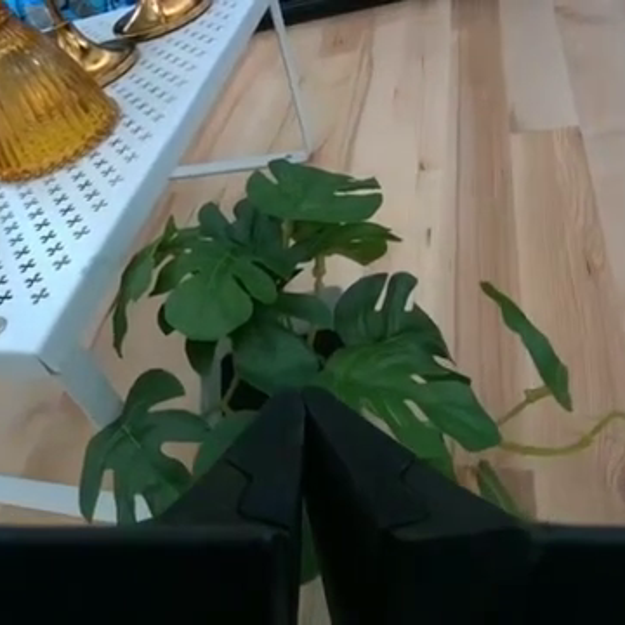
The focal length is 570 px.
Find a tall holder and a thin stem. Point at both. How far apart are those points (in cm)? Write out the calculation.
Tall holder: at (106, 58), depth ≈ 31.5 cm
Thin stem: at (528, 450), depth ≈ 24.8 cm
Offset in the image plane ≈ 28.9 cm
Depth offset = 31.5 − 24.8 = 6.7 cm
Total distance = √(offset in the image plane² + depth offset²) = √(28.9² + 6.7²) = 29.7 cm
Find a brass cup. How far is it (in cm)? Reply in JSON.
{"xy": [131, 26], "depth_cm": 34.8}
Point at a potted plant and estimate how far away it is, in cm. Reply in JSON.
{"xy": [361, 348], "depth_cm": 18.5}
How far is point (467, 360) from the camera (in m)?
0.290
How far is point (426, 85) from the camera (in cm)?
48.6
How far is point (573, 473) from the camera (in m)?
0.244
